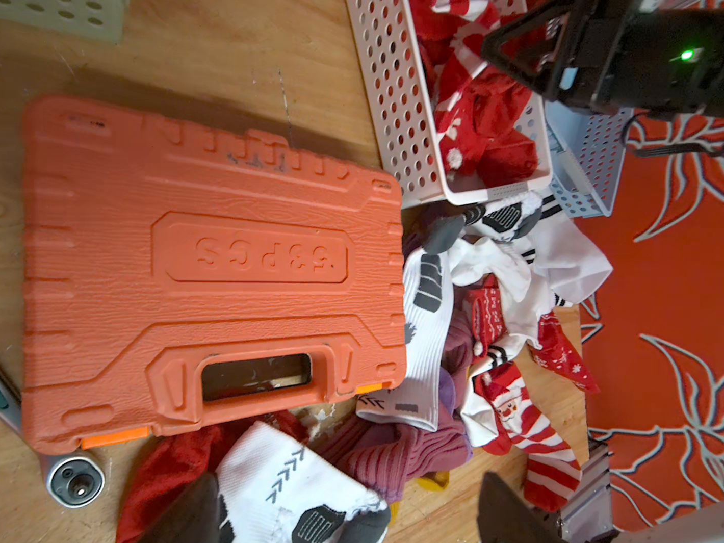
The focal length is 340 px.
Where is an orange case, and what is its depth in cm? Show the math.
Position in the image: (209, 245)
Edges: (25, 275), (401, 276)
Size in the image = sqrt((401 - 25)^2 + (276 - 275)^2) = 376 px
Actual size: about 25.6 cm
Distance from the camera = focal length * actual size / size in the image = 340 * 25.6 / 376 = 23.1 cm
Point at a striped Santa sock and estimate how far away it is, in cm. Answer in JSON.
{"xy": [525, 428], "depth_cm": 44.8}
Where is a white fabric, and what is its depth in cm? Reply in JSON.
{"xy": [277, 481], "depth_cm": 26.1}
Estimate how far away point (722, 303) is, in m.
0.545
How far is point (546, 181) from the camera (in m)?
0.410
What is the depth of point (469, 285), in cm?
44.1
